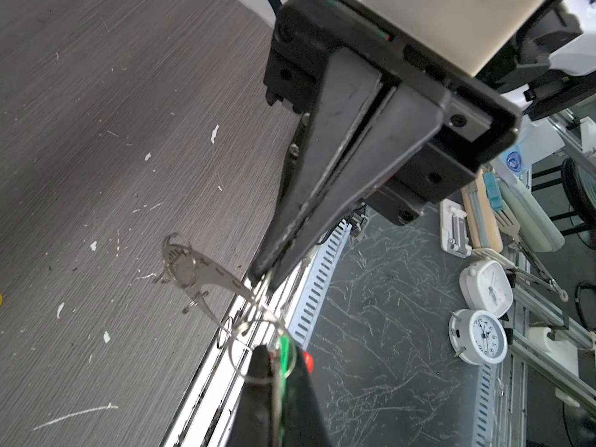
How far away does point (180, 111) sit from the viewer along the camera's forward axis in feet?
1.520

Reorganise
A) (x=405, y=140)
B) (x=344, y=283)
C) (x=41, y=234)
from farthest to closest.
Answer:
(x=344, y=283) > (x=41, y=234) > (x=405, y=140)

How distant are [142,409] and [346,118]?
1.322ft

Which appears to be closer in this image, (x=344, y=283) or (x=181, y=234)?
(x=181, y=234)

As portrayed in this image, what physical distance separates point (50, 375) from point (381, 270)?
485 mm

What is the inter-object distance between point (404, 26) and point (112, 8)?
555 mm

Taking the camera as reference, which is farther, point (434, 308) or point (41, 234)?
point (434, 308)

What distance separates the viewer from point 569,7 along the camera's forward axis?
9.54 inches

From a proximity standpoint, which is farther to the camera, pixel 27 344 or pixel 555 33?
pixel 27 344

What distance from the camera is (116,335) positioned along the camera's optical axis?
1.189 ft

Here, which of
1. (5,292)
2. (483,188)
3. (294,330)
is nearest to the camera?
(5,292)

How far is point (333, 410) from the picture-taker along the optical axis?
45.9cm

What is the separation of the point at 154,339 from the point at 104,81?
358 millimetres

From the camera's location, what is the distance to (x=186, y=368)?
0.390 meters

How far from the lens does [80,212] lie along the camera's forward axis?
371mm

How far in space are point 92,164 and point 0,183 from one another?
0.332ft

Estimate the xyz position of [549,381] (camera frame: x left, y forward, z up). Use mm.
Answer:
(-505, 685, -295)

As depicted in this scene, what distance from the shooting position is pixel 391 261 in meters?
0.572

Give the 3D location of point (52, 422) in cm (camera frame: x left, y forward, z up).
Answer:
(26.3, 32.1, -19.7)

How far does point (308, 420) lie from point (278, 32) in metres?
0.119

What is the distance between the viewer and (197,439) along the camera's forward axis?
1.242 ft

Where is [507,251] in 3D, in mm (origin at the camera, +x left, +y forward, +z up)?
(-442, 687, -51)

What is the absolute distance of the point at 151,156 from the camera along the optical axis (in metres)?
0.427
